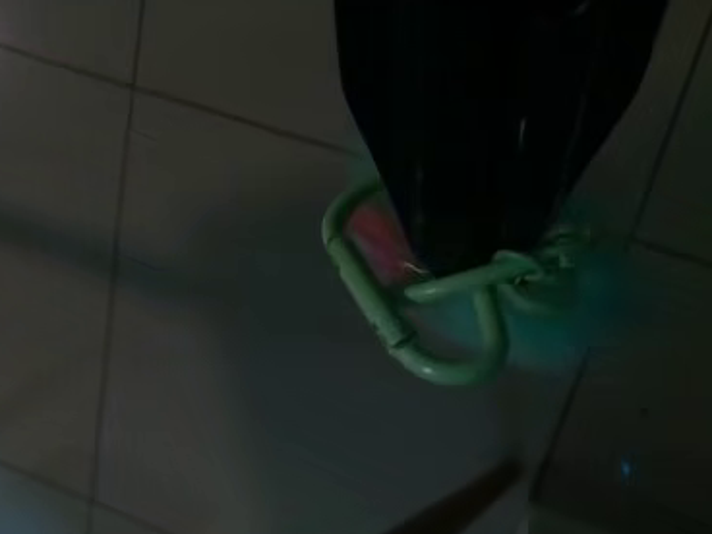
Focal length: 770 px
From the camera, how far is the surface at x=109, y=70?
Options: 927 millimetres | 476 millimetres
927 millimetres
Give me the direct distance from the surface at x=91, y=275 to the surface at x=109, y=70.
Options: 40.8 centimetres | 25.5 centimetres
25.5 centimetres
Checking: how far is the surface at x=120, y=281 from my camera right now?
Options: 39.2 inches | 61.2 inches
39.2 inches
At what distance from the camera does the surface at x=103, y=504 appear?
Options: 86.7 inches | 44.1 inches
44.1 inches
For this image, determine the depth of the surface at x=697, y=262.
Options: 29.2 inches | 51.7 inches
29.2 inches
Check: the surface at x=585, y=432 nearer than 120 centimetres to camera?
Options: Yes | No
Yes
